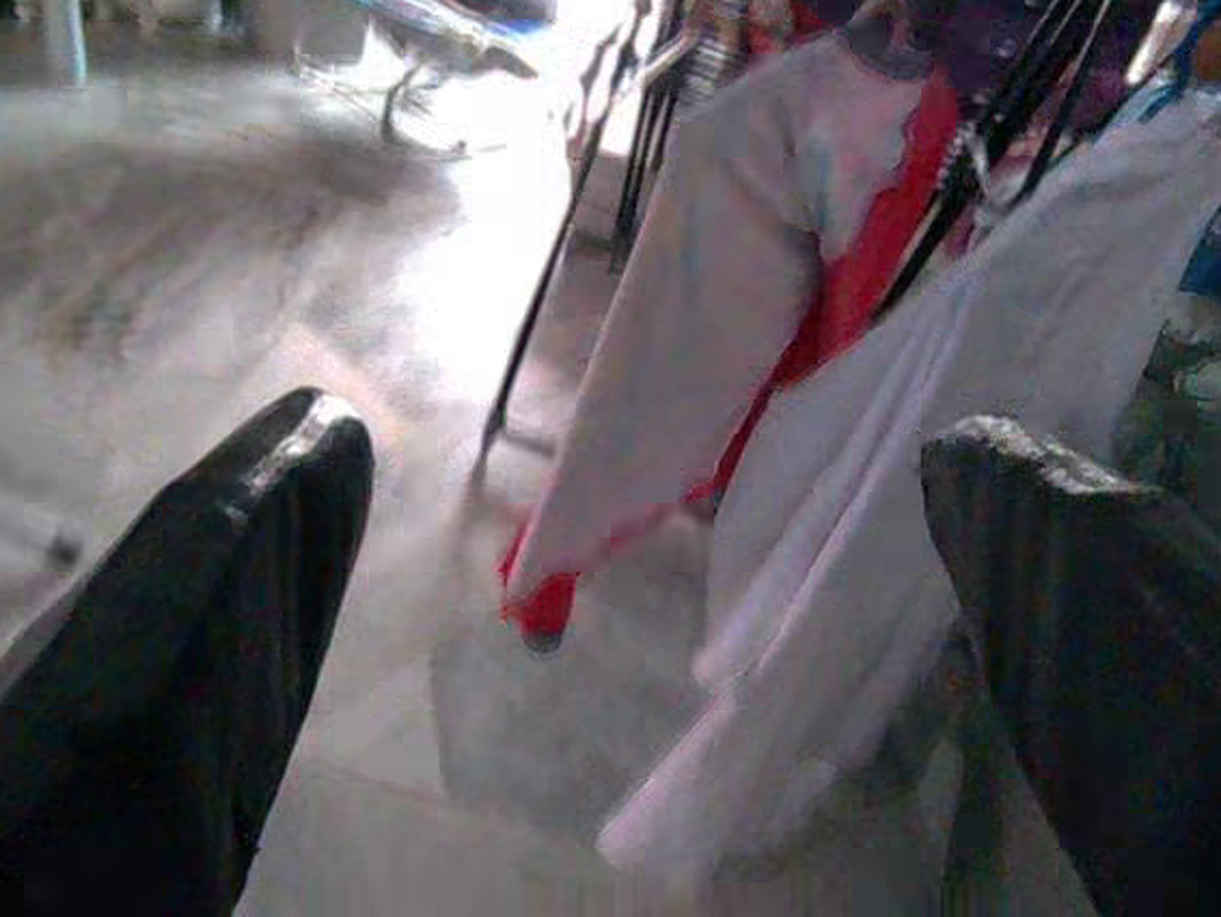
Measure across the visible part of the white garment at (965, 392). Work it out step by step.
Real size ≈ 72.2 cm
Edges: (606, 855), (1194, 99)
Size in pixels = √((1194 - 606)² + (855 - 99)²) = 958 px
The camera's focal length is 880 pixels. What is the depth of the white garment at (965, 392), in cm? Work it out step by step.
Distance from the camera = focal length · real size / size in pixels = 880 · 72.2 / 958 = 66.3 cm
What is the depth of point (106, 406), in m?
1.154
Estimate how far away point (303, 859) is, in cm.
79.6
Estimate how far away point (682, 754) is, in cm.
70.5
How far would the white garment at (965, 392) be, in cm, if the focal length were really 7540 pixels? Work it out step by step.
Distance from the camera = focal length · real size / size in pixels = 7540 · 72.2 / 958 = 568.3 cm
